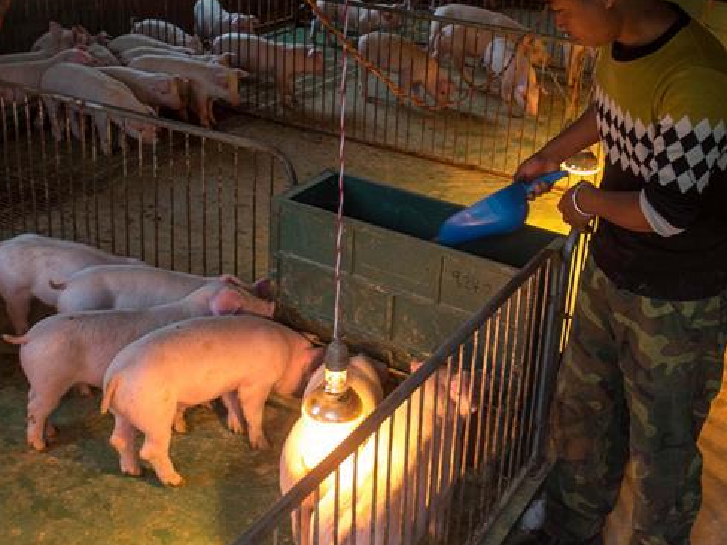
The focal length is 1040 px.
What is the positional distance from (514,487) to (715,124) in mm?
1658

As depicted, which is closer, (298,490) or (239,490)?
(298,490)

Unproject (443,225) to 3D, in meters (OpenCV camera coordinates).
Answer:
(0.31, -0.18, 3.98)

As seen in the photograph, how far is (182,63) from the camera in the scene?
25.0 feet

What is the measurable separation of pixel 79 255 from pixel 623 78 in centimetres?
276

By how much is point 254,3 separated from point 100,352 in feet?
25.1

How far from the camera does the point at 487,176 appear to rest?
7.18 metres

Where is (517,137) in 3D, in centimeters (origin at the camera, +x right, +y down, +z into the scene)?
(119, -104, 797)

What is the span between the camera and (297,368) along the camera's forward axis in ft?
13.5

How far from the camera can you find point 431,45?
853cm

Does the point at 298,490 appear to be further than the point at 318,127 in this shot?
No

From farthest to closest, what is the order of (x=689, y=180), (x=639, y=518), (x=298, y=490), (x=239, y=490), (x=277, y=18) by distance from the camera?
1. (x=277, y=18)
2. (x=239, y=490)
3. (x=639, y=518)
4. (x=689, y=180)
5. (x=298, y=490)

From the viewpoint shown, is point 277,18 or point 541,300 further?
point 277,18

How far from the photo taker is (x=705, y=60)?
8.60 ft

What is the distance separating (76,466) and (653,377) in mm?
2221

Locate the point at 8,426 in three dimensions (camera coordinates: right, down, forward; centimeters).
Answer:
(-144, 62, 424)

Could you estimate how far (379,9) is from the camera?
7.23 metres

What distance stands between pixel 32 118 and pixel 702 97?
6109mm

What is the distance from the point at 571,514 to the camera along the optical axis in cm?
360

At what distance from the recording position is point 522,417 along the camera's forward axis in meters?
3.75

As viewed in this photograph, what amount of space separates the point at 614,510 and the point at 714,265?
55.3 inches

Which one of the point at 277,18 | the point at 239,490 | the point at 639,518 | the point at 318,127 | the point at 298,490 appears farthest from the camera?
the point at 277,18

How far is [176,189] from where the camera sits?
6.64m
